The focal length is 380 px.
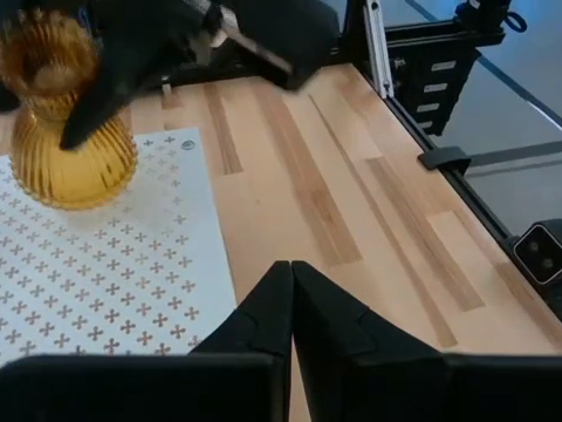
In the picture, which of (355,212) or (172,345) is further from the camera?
(355,212)

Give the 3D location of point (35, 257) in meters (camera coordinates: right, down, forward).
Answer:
(-0.148, 0.028, 0.218)

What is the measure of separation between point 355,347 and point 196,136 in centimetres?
26.3

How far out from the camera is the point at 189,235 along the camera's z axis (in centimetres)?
23.1

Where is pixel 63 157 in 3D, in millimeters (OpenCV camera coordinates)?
(-107, -26, 180)

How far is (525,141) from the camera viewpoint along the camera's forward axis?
2320 mm

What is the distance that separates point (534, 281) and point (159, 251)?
0.360m

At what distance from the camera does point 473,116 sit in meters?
2.490

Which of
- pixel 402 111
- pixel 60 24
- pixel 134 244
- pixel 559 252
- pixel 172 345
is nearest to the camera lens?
pixel 60 24

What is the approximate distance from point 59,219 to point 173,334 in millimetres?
119

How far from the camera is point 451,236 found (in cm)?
42.9

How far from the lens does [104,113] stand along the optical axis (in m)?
0.157

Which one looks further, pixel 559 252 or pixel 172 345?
pixel 559 252

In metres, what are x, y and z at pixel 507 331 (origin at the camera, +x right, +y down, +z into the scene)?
(0.205, 0.109, 0.352)

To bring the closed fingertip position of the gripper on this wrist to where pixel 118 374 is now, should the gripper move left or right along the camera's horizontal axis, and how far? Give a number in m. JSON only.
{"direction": "left", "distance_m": 0.018}

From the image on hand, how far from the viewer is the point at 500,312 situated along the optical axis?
1.197 feet

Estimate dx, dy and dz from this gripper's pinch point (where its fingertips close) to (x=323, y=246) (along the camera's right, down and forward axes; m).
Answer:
(0.042, 0.018, 0.302)

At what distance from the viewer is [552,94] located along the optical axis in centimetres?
269.4

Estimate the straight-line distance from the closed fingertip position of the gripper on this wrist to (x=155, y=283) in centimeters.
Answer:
12.6

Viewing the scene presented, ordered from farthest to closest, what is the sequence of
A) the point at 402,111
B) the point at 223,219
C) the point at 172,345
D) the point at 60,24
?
the point at 402,111 → the point at 223,219 → the point at 172,345 → the point at 60,24

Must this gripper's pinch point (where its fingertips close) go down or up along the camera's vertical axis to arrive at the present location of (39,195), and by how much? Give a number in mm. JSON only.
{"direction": "up", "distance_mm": 29}

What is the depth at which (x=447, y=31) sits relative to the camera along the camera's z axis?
765 mm

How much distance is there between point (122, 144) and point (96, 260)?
7.5 cm

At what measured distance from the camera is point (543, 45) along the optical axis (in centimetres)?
322.2

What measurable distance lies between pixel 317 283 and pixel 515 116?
2.910 meters

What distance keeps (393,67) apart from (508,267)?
480 millimetres

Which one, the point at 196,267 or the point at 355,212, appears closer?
the point at 196,267
